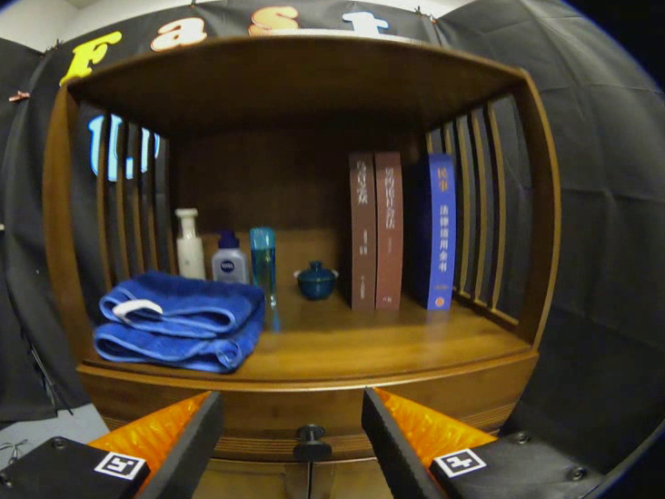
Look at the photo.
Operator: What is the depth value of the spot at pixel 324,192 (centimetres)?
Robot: 60.6 cm
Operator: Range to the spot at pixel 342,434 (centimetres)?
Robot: 25.0 cm
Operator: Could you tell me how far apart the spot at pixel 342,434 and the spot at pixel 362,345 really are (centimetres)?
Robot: 11.8 cm
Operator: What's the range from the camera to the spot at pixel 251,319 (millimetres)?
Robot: 343 mm
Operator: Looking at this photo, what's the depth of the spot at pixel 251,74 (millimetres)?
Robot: 303 mm
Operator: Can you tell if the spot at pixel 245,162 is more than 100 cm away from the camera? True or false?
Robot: false
